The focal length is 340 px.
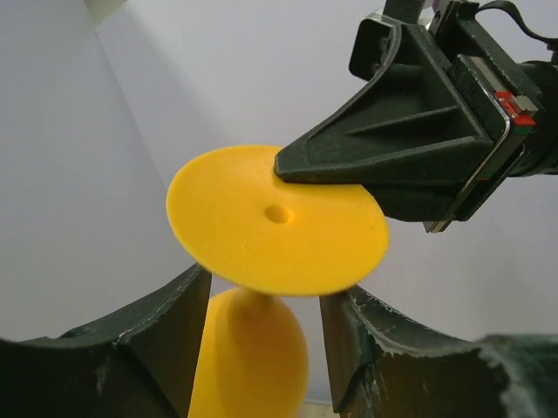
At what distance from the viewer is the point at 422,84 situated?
0.163 m

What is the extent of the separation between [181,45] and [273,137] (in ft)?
0.810

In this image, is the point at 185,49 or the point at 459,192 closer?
the point at 459,192

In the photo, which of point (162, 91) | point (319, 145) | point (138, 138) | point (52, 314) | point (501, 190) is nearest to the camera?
point (319, 145)

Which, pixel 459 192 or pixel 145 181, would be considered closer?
pixel 459 192

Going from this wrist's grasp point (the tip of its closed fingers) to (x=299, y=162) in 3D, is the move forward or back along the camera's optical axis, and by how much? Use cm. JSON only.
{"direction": "back", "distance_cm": 2.0}

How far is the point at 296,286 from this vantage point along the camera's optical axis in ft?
0.303

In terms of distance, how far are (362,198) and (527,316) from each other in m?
0.584

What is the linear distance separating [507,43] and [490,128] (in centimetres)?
43.2

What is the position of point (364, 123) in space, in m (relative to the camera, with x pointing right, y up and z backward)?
(0.035, 0.039, -0.148)

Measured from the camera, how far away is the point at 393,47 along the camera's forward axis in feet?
0.553

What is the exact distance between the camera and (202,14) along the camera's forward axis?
596 millimetres

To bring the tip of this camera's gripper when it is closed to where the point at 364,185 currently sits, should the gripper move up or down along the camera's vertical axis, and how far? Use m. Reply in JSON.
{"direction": "up", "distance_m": 0.036}

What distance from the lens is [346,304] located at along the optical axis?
9.5 centimetres

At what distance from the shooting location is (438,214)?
158mm

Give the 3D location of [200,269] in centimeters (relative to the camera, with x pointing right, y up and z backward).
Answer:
(-3.1, -2.2, -12.9)

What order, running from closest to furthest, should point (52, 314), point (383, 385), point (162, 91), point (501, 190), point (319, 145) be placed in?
point (383, 385) → point (319, 145) → point (501, 190) → point (52, 314) → point (162, 91)

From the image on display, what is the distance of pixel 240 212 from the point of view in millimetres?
111

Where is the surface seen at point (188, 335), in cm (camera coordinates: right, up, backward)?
(-2.9, -3.8, -10.4)

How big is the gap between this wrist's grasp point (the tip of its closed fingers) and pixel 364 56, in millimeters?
175

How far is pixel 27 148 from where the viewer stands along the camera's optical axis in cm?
54.8

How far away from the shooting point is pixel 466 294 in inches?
22.61

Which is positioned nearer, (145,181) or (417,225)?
(417,225)

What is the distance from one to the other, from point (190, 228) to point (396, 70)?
4.89 inches

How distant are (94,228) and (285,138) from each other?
389mm

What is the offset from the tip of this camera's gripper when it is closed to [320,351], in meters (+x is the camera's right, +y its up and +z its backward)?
(0.091, -0.286, -0.605)
